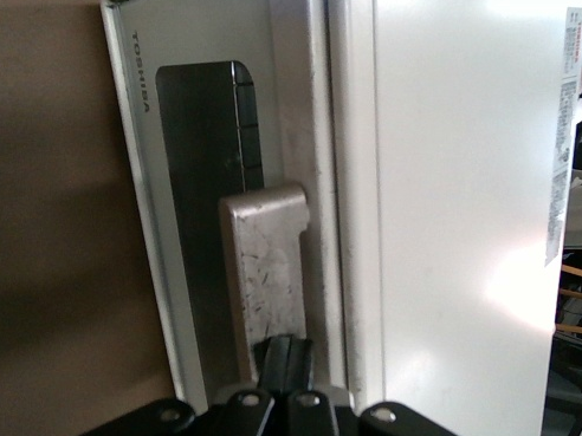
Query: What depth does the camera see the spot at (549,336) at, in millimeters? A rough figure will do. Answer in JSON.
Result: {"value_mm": 300}
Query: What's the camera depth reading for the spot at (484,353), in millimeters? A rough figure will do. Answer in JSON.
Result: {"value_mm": 233}
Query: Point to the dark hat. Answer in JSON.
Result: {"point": null}
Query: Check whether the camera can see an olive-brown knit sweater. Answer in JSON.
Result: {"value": false}
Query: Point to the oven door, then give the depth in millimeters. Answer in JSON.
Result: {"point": [198, 200], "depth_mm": 226}
